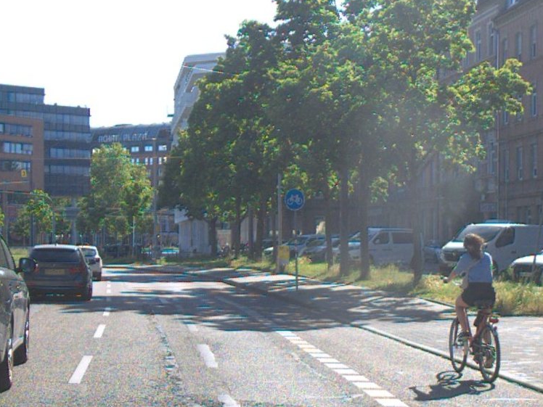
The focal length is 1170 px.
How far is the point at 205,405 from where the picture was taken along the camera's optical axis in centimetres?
1106

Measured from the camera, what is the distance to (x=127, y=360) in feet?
49.4

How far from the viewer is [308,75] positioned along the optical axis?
34.4 metres

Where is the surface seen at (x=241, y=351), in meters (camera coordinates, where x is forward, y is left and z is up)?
(16.54, 0.42, -2.00)

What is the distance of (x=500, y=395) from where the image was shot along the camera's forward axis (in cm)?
1237

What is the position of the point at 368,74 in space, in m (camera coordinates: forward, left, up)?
(34.13, -2.80, 3.55)

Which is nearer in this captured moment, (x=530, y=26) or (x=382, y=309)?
(x=382, y=309)

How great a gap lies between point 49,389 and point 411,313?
1409 centimetres

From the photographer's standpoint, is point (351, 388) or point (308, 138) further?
point (308, 138)

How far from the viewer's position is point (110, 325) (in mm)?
21037

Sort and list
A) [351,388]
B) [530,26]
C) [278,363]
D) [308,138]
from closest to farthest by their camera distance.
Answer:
1. [351,388]
2. [278,363]
3. [308,138]
4. [530,26]

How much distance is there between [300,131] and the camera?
39.0m

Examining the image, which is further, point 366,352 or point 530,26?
point 530,26

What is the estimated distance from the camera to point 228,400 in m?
11.3

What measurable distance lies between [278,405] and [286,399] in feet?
1.55

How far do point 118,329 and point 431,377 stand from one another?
7.76m

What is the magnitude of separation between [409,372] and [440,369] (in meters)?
0.56

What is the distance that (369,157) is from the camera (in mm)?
35840

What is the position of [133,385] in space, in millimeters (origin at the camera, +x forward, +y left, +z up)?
(12510, 1483, -1870)

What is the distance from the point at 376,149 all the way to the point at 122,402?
25280 mm

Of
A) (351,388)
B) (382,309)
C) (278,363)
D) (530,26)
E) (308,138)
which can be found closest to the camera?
(351,388)

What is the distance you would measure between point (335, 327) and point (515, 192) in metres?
52.8

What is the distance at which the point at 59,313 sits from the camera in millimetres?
24141
